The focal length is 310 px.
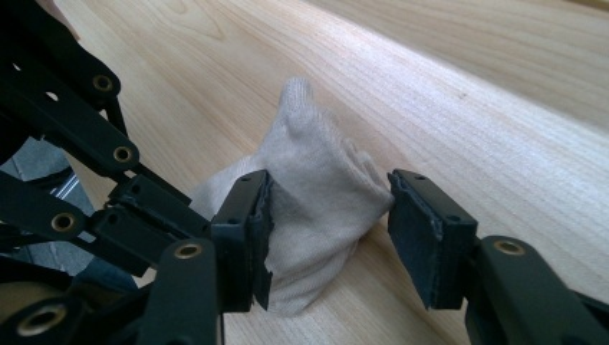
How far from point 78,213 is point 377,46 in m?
0.135

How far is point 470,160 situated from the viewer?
116mm

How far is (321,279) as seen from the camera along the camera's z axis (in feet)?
0.335

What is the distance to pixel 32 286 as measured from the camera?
0.732 ft

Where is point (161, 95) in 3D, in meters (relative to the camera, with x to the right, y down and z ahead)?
(-0.088, -0.047, 0.192)

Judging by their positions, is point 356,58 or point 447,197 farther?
point 356,58

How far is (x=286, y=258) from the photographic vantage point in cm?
9.0

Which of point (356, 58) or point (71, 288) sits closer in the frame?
point (356, 58)

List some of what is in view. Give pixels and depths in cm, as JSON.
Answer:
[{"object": "beige sock", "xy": [316, 194], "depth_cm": 8.8}]

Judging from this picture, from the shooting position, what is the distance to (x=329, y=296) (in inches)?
4.63

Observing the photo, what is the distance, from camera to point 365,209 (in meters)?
0.090

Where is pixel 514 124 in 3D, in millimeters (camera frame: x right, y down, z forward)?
(78, -18, 115)

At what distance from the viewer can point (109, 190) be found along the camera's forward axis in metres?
0.181

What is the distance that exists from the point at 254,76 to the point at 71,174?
131.3 centimetres

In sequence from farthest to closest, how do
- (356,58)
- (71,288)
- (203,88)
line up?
1. (71,288)
2. (203,88)
3. (356,58)

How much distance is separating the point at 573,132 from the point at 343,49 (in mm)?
99

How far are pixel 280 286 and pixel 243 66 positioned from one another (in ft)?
0.414

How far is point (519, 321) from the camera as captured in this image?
4.7 centimetres
